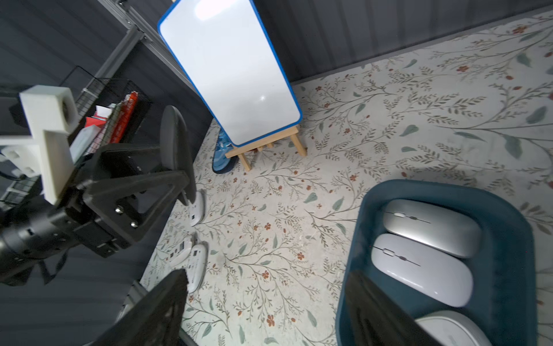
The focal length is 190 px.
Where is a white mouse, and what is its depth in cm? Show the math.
Location: (419, 265)
Opposite edges: (413, 288), (432, 248)
Apparent size = √((432 - 413)² + (288 - 248)²) = 44 px
Actual size ≈ 5.6 cm
Depth = focal length × actual size / apparent size = 190 × 5.6 / 44 = 24.2 cm
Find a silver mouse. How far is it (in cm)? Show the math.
Location: (433, 225)
Opposite edges: (426, 244), (440, 206)
Apparent size = √((440 - 426)² + (244 - 206)²) = 40 px
Actual size ≈ 5.5 cm
Depth = focal length × actual size / apparent size = 190 × 5.5 / 40 = 26.1 cm
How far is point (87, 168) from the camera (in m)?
0.19
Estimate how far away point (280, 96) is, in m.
0.41
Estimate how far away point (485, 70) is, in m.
0.34
